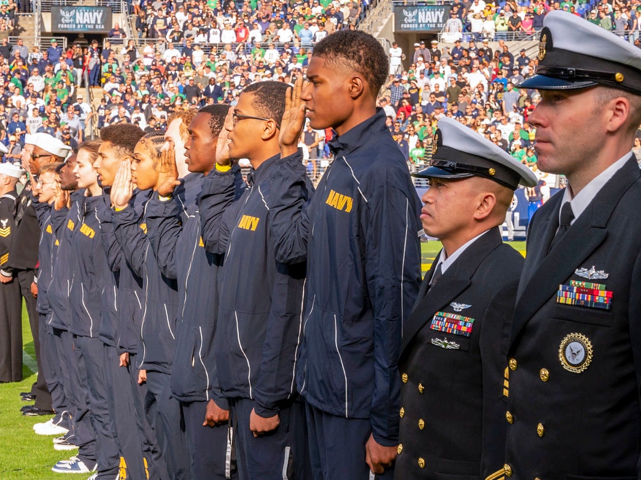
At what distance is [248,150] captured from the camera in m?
4.73

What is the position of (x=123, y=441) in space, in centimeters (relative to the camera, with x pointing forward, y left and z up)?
(648, 116, -119)

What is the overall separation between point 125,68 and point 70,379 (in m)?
29.0

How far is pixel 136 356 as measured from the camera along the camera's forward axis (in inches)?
242

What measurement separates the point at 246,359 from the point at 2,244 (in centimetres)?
736

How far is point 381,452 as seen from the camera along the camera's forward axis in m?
3.68

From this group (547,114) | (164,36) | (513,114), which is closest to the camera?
(547,114)

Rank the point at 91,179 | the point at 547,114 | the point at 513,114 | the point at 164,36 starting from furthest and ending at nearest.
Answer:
the point at 164,36
the point at 513,114
the point at 91,179
the point at 547,114

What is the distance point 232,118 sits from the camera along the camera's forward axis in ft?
15.9

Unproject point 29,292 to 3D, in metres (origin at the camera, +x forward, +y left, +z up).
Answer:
(11.00, 2.89, -0.52)

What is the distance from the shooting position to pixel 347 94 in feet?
13.6

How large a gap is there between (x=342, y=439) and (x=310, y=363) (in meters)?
0.31

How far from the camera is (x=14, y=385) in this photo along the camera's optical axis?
1139 centimetres

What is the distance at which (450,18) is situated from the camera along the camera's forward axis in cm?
3777

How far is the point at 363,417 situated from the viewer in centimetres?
381

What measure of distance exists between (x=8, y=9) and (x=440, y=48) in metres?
15.3

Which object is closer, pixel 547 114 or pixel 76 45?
pixel 547 114

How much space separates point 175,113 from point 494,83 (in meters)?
27.6

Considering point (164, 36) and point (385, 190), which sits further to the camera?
point (164, 36)

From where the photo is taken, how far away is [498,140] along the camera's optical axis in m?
29.7

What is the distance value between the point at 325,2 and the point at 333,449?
1439 inches

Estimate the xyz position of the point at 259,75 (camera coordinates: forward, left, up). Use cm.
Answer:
(3469, 193, 527)

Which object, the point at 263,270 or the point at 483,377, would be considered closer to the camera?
the point at 483,377
